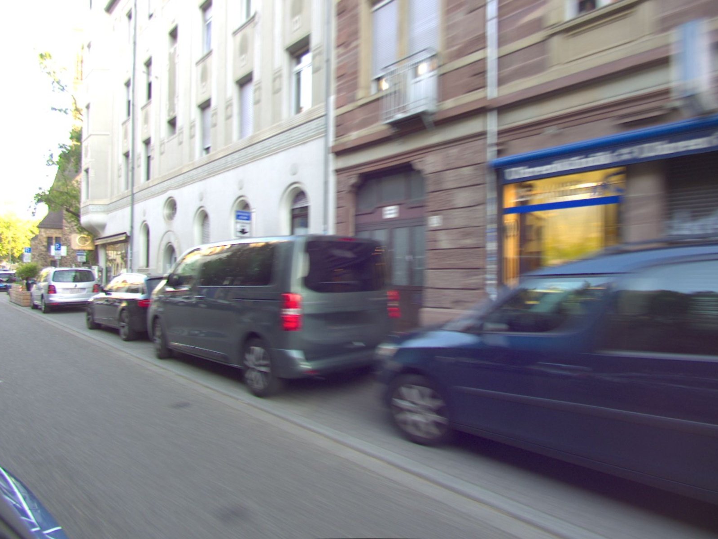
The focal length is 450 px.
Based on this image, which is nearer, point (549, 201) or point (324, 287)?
point (324, 287)

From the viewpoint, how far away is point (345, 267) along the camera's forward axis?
5.36 meters

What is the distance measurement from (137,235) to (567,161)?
20314mm

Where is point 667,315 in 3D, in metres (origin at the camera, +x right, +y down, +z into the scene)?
(1.85, 0.27, 2.64)

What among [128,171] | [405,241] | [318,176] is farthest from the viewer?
[128,171]

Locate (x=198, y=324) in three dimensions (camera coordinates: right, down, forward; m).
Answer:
(-2.22, 0.73, 6.28)

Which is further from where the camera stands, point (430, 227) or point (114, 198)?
point (114, 198)

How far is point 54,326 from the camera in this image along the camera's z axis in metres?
12.7

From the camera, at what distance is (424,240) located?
8689mm

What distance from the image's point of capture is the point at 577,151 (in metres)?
6.36

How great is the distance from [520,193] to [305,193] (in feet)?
20.6

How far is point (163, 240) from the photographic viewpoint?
18.9 metres

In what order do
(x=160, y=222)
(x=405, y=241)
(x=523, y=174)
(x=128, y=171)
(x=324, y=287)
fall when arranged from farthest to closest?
(x=128, y=171) → (x=160, y=222) → (x=405, y=241) → (x=523, y=174) → (x=324, y=287)

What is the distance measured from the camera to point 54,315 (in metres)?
16.0

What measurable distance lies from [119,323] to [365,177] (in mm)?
6203

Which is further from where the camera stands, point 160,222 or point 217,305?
point 160,222

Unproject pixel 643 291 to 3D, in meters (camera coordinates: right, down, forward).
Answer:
(1.74, 0.13, 2.69)

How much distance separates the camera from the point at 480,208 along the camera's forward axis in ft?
24.7

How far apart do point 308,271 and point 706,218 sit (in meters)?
5.05

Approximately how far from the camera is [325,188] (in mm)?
10918

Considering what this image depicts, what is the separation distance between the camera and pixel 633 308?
105 inches

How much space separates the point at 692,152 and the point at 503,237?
2732 mm

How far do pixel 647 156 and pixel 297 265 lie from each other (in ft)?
15.4
